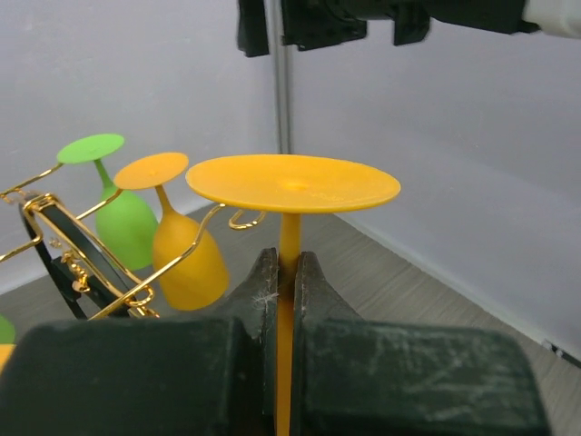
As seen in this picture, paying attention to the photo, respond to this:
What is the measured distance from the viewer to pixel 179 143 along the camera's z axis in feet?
2.33

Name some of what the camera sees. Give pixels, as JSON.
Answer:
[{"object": "orange plastic wine glass", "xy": [292, 182]}]

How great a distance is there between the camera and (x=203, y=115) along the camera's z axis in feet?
2.36

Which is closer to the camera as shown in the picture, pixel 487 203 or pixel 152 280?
pixel 152 280

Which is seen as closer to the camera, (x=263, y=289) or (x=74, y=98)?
(x=263, y=289)

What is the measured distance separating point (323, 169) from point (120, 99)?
58.3 centimetres

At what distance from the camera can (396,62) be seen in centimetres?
56.6

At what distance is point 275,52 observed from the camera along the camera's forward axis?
74.3cm

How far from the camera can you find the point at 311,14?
0.30m

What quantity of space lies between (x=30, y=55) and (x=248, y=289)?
1.958ft

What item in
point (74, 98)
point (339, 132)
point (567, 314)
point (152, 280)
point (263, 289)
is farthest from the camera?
point (339, 132)

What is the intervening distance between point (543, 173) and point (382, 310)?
0.945ft

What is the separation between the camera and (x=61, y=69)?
1.750 ft

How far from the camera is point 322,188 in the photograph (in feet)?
0.40

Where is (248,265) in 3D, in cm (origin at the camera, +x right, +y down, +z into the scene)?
(-7.5, 8.1, 63.2)

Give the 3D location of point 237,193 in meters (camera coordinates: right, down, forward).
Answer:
(-0.017, -0.008, 0.111)

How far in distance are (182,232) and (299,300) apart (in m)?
0.31

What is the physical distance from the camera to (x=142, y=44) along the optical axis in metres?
0.59
